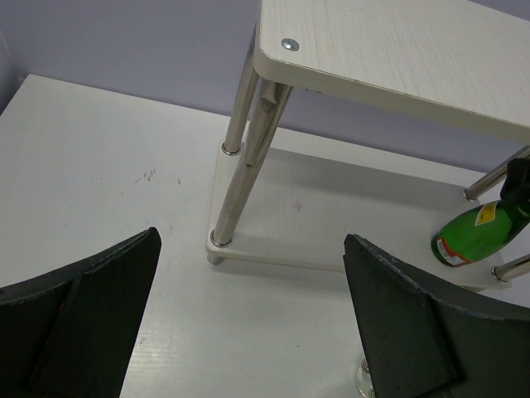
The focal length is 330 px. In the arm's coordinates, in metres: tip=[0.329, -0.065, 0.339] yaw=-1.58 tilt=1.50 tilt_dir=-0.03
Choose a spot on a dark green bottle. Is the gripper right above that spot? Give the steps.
Dark green bottle: pixel (476, 232)
Spot straight below the gripper: (188, 358)
Error right in the picture ~ 0.361 m
Error up in the picture ~ 0.156 m
Picture right, in the arm's axes = (cos(yaw), sin(yaw)) = (cos(-1.58), sin(-1.58)) = (-0.009, -1.000)
Picture up, in the arm's axes = (-sin(yaw), cos(yaw)) = (1.000, -0.009)
Move = error right * picture right + error up * picture up = 0.361 * (-0.009, -1.000) + 0.156 * (1.000, -0.009) = (0.153, -0.362) m
Goal = tip + move = (0.329, -0.065) + (0.153, -0.362) = (0.482, -0.427) m
Distance to move = sqrt(0.153**2 + (-0.362)**2) = 0.393 m
Lined up (within 0.02 m)? 0.393 >= 0.02, so no
